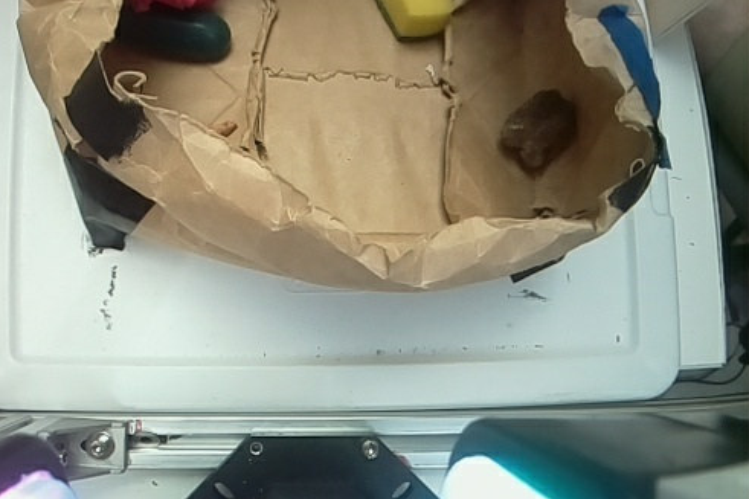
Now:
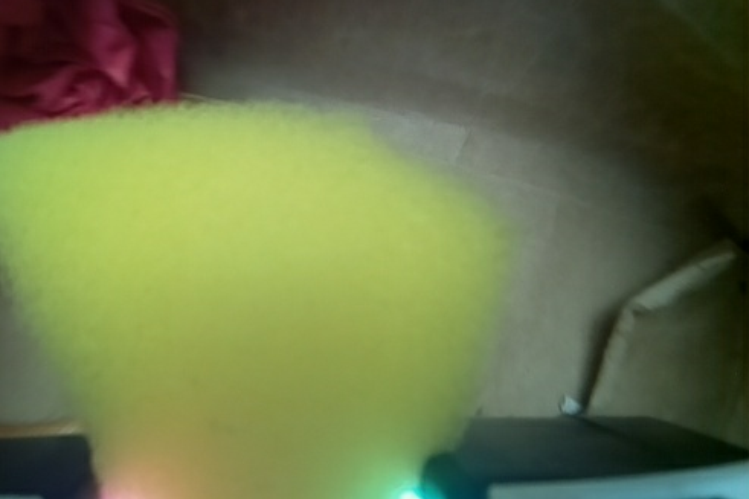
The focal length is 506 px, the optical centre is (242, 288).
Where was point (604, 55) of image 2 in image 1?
out of view
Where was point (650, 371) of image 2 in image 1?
[473, 45]
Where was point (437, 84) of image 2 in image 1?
out of view
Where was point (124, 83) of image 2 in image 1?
out of view
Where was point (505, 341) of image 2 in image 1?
[399, 47]
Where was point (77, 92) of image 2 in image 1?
out of view
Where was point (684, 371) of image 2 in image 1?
[491, 41]
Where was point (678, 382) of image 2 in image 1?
[489, 47]
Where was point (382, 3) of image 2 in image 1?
out of view
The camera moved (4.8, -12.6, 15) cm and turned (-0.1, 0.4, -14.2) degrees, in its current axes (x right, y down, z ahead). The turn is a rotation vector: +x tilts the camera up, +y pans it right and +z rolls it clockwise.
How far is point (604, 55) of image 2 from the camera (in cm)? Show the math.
Match in image 1: out of view, so can't triangulate
Estimated depth: about 11.1 cm
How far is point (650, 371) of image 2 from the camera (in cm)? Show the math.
Match in image 1: (473, 45)
Lens distortion: too large to triangulate
Estimated depth: about 13.0 cm
